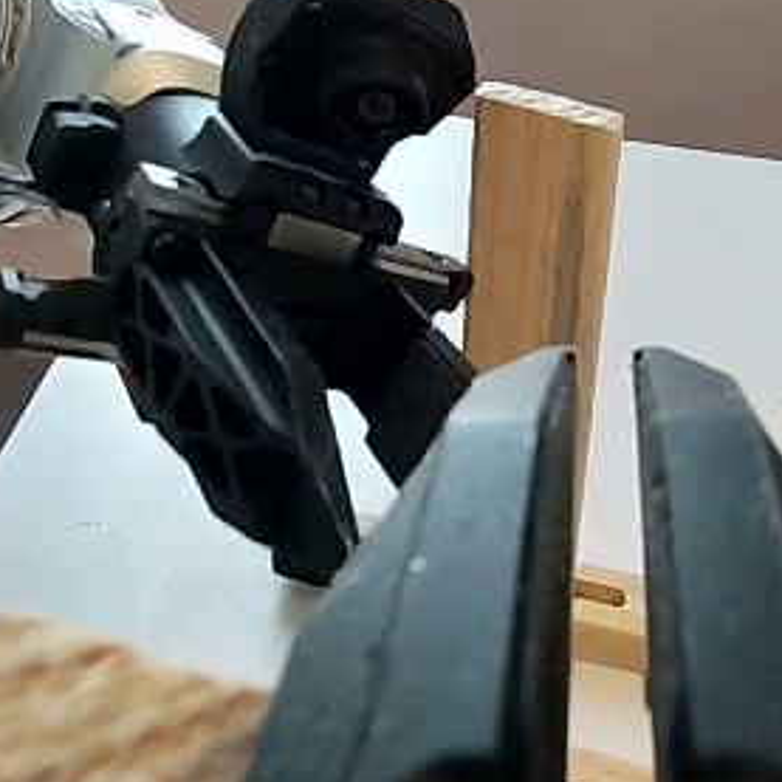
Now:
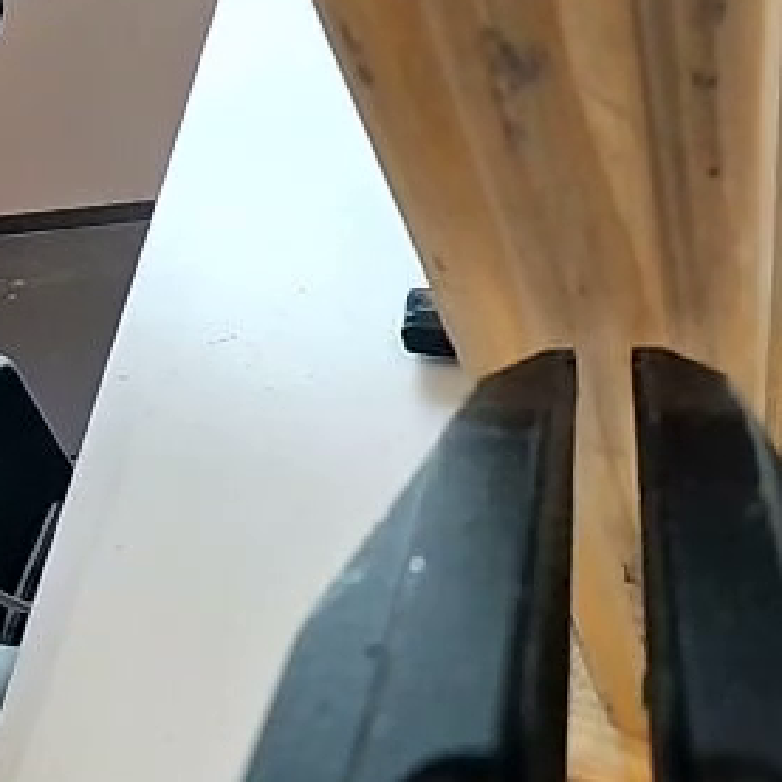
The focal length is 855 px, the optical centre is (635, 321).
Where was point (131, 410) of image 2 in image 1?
out of view
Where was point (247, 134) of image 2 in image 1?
hidden
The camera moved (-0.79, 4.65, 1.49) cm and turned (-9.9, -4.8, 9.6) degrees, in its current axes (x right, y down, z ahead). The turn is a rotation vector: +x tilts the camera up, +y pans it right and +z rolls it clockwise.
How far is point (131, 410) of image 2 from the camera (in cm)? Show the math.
Same point in image 1: out of view, so can't triangulate
Depth ≈ 34.0 cm
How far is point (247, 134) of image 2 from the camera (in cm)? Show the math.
Same point in image 1: hidden, so can't triangulate
Depth ≈ 51.6 cm
